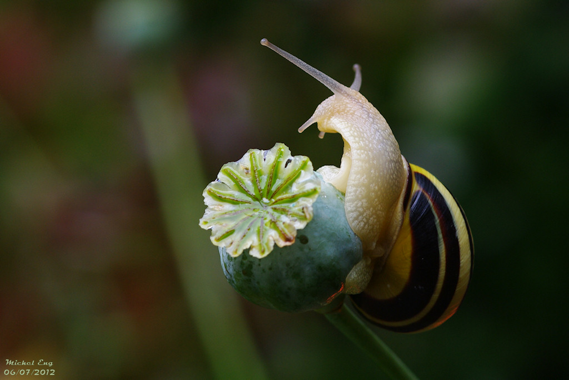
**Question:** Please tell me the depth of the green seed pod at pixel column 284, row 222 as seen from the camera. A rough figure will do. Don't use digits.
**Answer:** Seven centimetres.

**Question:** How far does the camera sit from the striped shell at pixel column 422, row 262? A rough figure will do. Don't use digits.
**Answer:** Nine centimetres.

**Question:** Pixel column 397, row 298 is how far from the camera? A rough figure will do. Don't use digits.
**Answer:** Nine centimetres.

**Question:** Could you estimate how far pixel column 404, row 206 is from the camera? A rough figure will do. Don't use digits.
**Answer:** Nine centimetres.

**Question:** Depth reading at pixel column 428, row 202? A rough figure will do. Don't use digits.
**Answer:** Nine centimetres.

